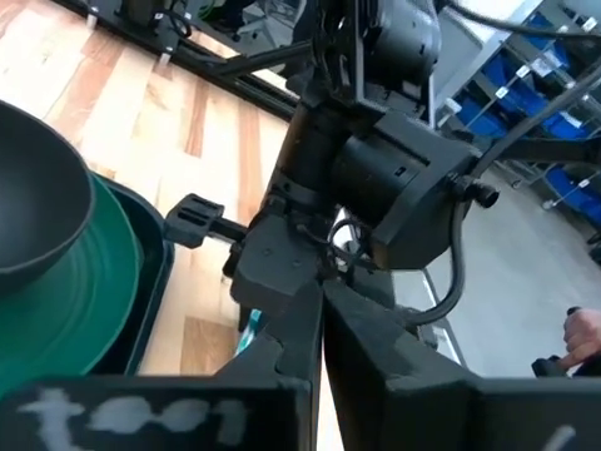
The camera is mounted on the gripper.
<question>Is it the spot at 134,129 or the spot at 149,328 that's closer to the camera?
1) the spot at 134,129
2) the spot at 149,328</question>
<answer>2)</answer>
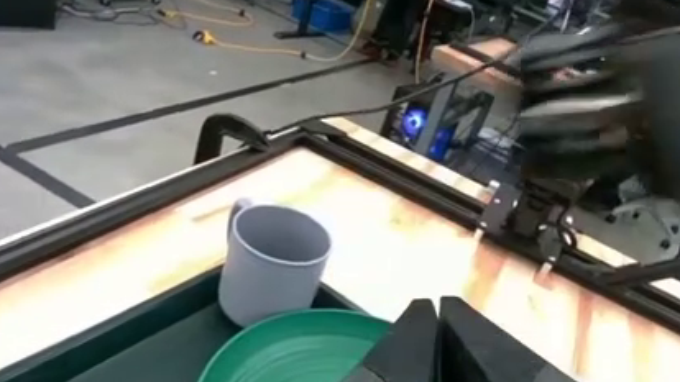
<question>Is it the spot at 372,263 or the spot at 560,227 that's closer to the camera?
1) the spot at 372,263
2) the spot at 560,227</question>
<answer>1)</answer>
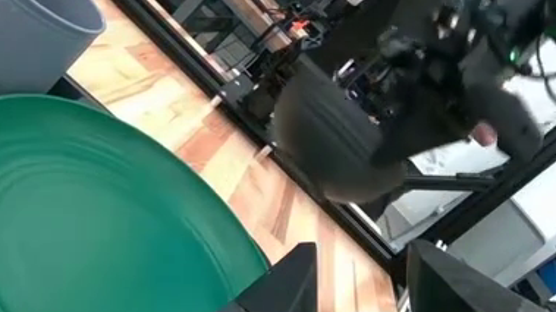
<question>Is it the spot at 22,28 or the spot at 297,274 that's closer to the camera?
1) the spot at 297,274
2) the spot at 22,28</question>
<answer>1)</answer>
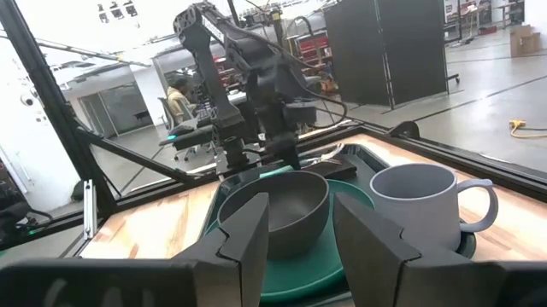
<question>Is it the spot at 134,250 or the spot at 363,223 that's closer to the camera?
1) the spot at 134,250
2) the spot at 363,223</question>
<answer>2)</answer>
